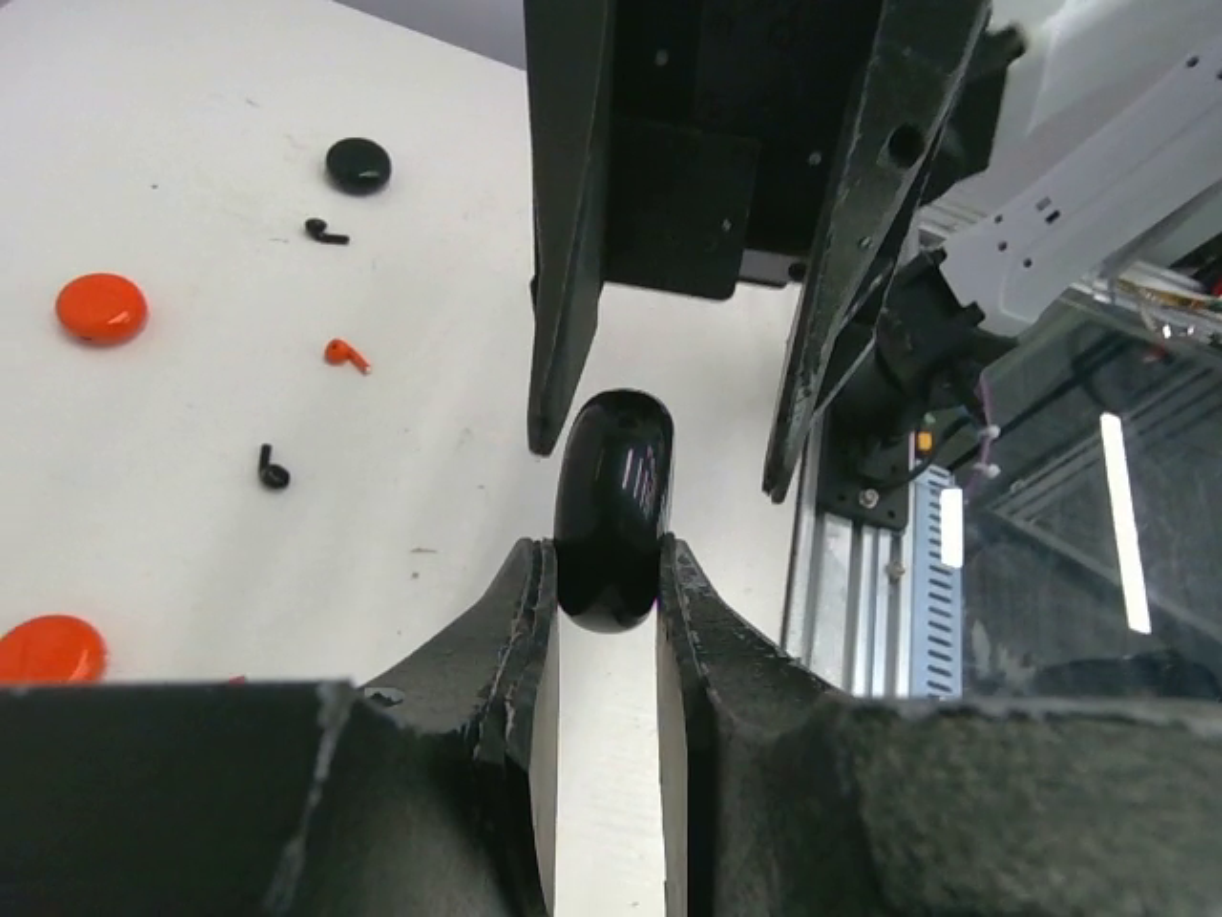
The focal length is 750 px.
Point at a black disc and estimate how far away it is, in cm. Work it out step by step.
Location: (613, 495)
Edge pixels: (603, 631), (620, 391)
Size in the image = sqrt((620 - 603)^2 + (631 - 391)^2) = 241 px
True size ≈ 4.6 cm
Depth = focal length * true size / size in the image = 750 * 4.6 / 241 = 14.3 cm
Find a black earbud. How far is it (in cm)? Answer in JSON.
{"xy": [273, 476], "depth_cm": 44.8}
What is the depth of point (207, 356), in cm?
48.3
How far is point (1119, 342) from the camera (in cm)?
73.0
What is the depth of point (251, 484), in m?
0.449
